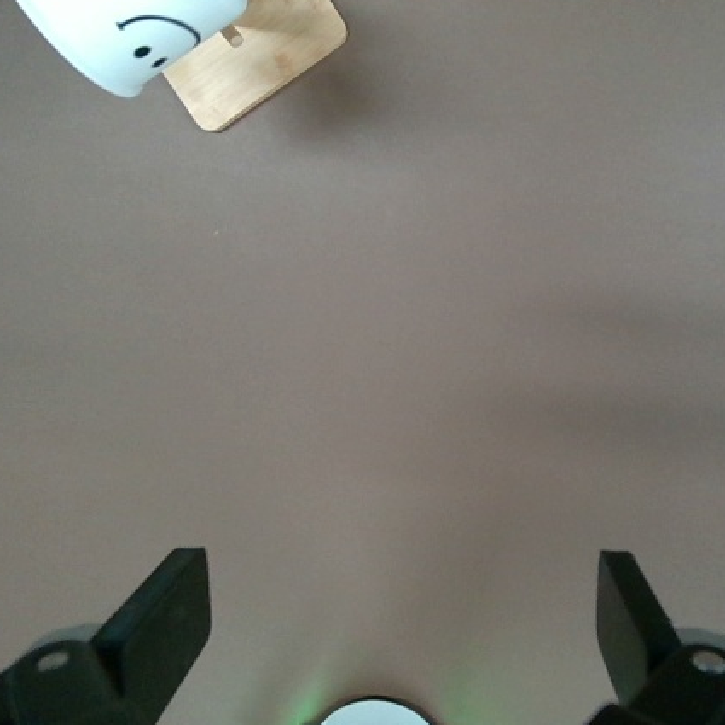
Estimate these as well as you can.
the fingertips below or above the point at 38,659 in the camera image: above
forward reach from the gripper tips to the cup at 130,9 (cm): 17
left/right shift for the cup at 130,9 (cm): left: 14
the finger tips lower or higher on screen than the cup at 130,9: lower
